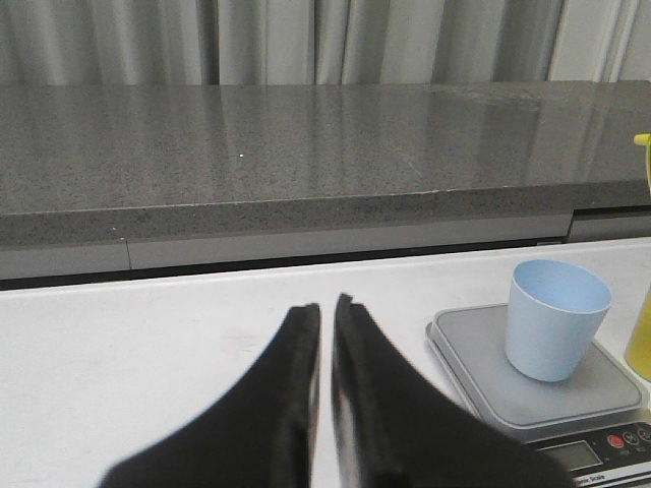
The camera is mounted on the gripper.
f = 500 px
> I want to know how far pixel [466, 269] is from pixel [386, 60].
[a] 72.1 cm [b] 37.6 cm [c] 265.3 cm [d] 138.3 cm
[a]
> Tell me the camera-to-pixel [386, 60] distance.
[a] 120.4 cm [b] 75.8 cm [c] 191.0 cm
[a]
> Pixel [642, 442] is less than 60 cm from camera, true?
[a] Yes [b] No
[a]
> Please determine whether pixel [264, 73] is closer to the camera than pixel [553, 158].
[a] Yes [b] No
[b]
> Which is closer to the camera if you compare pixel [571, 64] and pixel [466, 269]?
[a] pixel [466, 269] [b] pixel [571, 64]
[a]
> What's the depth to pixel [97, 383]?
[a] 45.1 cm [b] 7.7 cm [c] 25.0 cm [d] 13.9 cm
[a]
